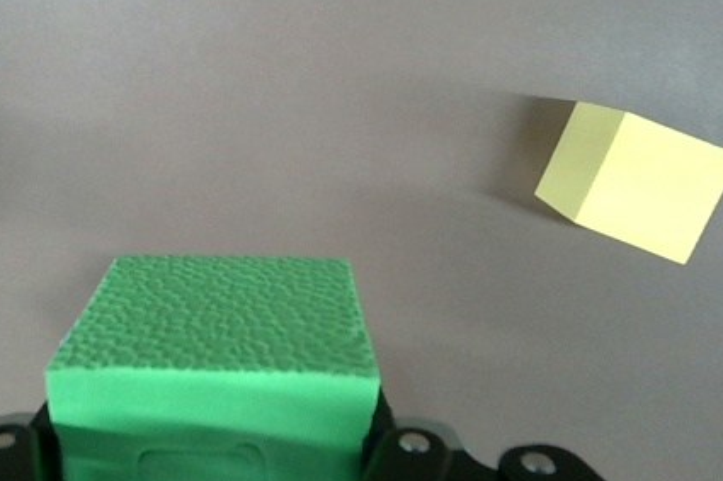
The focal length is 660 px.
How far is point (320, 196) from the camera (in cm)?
40.2
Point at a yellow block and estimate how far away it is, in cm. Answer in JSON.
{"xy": [628, 177], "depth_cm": 32.4}
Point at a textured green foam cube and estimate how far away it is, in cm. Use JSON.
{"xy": [213, 381], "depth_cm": 11.7}
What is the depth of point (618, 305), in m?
0.399
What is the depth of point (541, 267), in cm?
39.9
